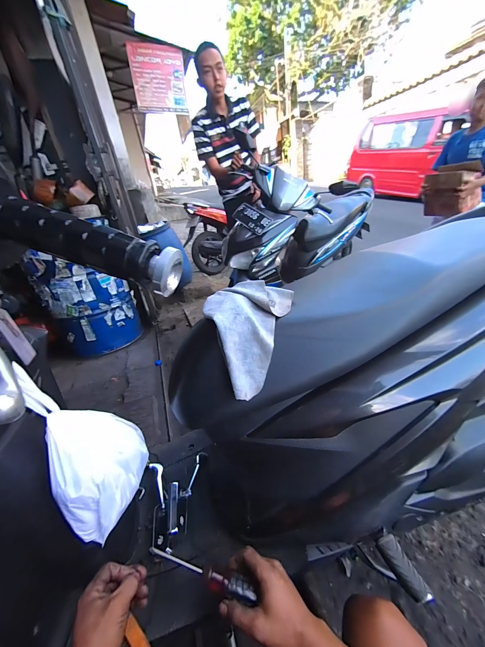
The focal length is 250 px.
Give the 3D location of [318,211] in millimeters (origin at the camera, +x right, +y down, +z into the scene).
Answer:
(443, -640, 1460)

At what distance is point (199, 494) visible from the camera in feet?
1.825

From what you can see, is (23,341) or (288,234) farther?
(288,234)

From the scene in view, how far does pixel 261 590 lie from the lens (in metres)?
0.341

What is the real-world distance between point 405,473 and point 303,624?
0.823 feet

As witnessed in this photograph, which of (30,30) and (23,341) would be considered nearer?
(23,341)

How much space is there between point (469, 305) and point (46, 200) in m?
2.114

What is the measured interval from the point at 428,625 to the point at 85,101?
8.361 ft

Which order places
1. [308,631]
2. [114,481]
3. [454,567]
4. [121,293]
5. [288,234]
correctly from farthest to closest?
[121,293]
[288,234]
[454,567]
[114,481]
[308,631]

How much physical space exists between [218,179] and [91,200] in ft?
2.706

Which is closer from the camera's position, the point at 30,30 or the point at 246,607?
the point at 246,607

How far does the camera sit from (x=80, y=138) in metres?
1.754

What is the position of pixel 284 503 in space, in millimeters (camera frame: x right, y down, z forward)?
(73, 311, 423)

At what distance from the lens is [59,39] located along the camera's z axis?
4.519 ft

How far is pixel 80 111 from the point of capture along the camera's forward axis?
1499 mm

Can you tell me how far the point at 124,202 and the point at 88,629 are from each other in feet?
8.138

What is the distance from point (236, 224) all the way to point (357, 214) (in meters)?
0.996

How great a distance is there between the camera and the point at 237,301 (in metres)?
0.404

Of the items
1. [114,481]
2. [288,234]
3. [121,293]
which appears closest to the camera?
[114,481]

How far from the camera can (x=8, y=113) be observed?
1504mm

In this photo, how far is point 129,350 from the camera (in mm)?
1758

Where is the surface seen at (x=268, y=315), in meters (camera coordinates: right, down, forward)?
(0.042, -0.012, 0.394)

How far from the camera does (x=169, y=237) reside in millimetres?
2291
